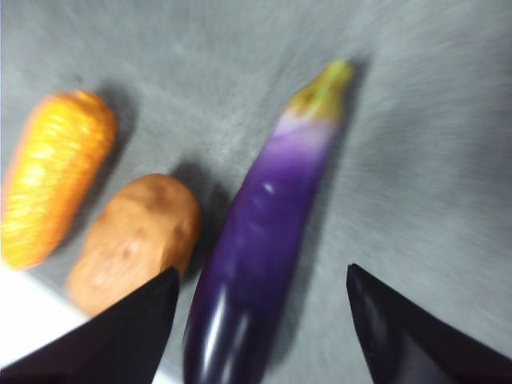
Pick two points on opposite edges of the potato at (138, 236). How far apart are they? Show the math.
Real size ≈ 7.7 cm
Opposite edges: (73, 265), (199, 209)
Size in pixels = √((199 - 73)² + (265 - 209)²) = 138 px
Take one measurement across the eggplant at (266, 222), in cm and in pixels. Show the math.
Real size ≈ 4.1 cm
Opposite edges: (229, 210), (303, 234)
Size in pixels = √((303 - 229)² + (234 - 210)²) = 78 px
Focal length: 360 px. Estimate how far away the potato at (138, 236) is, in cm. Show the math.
Depth = focal length × real size / size in pixels = 360 × 7.7 / 138 = 20.1 cm
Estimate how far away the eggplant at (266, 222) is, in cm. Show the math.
Depth = focal length × real size / size in pixels = 360 × 4.1 / 78 = 18.9 cm
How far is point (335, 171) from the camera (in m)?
0.208
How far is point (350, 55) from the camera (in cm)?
20.4
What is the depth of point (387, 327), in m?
0.089
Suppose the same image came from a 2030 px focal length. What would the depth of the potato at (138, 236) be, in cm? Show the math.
Depth = focal length × real size / size in pixels = 2030 × 7.7 / 138 = 113.3 cm
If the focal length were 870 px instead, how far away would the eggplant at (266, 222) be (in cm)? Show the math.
Depth = focal length × real size / size in pixels = 870 × 4.1 / 78 = 45.7 cm
